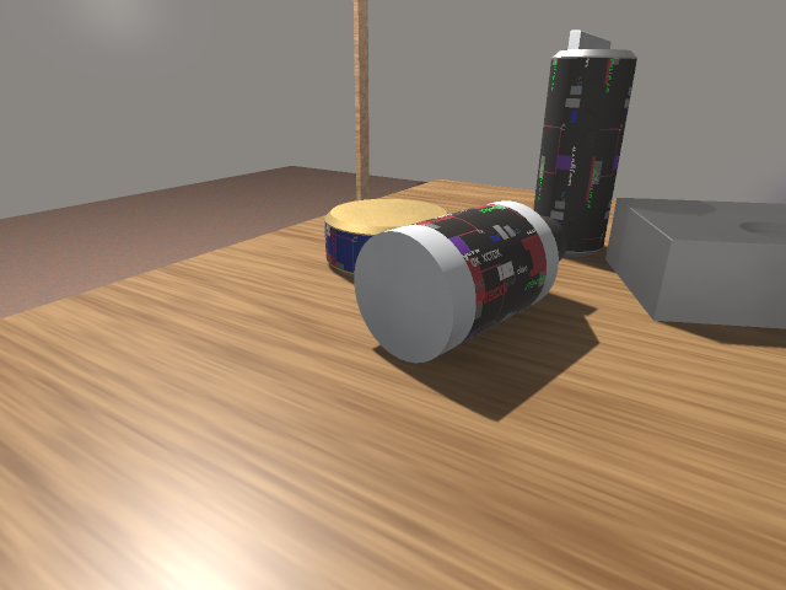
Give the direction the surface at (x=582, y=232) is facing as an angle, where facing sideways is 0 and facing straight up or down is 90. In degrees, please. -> 0°.
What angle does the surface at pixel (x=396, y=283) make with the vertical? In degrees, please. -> 0°.
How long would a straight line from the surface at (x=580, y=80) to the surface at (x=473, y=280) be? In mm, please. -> 192 mm.
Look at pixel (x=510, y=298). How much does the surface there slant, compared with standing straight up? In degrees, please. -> 7°.
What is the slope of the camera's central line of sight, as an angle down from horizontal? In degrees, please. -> 23°.
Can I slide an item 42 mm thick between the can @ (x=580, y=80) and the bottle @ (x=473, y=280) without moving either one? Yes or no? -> Yes.
